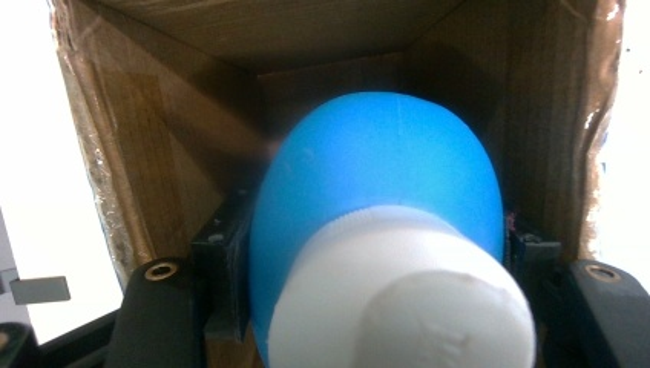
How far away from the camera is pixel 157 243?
6.8 centimetres

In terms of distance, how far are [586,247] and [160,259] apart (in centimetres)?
8.4

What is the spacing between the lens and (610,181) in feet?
0.753

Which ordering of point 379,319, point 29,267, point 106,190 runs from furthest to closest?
point 29,267, point 106,190, point 379,319

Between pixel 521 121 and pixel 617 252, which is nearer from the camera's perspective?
pixel 521 121

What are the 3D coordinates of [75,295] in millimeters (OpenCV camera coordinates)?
(-211, 95, 281)

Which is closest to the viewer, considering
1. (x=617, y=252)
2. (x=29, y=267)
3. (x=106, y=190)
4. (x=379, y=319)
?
(x=379, y=319)

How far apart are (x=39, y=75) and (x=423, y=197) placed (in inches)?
11.86

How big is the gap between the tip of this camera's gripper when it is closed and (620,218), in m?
0.235

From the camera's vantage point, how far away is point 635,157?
226mm

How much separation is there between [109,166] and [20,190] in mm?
279

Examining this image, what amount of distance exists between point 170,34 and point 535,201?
0.092 metres

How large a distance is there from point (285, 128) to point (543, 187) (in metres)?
0.180

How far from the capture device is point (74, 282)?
278 mm

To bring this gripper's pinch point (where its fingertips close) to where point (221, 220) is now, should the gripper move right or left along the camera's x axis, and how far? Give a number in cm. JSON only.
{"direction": "left", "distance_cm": 3.5}

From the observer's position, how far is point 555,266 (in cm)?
7.0

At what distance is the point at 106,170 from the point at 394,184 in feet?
0.196

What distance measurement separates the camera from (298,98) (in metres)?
0.224

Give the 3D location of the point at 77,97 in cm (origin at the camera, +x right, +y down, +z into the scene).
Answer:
(-4.7, -1.7, 6.3)

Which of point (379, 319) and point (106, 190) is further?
point (106, 190)

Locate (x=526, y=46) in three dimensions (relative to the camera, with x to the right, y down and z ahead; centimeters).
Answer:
(5.0, -3.4, 8.1)

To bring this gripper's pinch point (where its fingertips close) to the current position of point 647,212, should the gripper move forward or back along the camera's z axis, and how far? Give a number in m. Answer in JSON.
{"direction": "forward", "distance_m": 0.121}

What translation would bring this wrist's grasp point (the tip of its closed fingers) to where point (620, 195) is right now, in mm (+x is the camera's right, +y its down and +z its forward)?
(198, 2, 119)

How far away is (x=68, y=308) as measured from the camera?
0.930ft

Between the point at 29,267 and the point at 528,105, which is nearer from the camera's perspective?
the point at 528,105

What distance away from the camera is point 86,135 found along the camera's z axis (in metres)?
0.065

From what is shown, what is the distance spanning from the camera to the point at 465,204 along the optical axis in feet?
0.240
